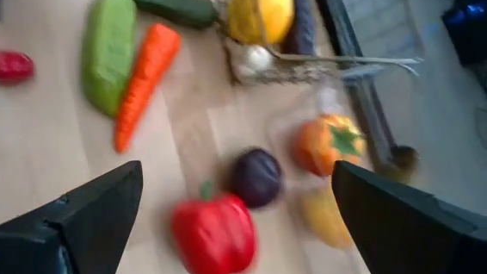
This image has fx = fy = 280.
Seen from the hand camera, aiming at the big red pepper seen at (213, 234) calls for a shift down.
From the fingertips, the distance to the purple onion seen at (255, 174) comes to 7.5 inches.
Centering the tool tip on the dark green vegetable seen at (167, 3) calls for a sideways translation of 2.4 inches left.
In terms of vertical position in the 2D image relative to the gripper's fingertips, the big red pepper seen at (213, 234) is further down.
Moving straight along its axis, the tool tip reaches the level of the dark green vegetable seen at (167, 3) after 9.9 inches.
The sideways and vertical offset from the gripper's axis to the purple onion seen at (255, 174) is 1.4 inches right and 3.6 inches down.
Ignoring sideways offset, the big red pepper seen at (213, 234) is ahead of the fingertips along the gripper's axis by 3.8 inches.
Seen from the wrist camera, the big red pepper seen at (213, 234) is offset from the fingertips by 0.3 inches left.
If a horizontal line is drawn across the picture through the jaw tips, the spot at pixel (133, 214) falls below it.
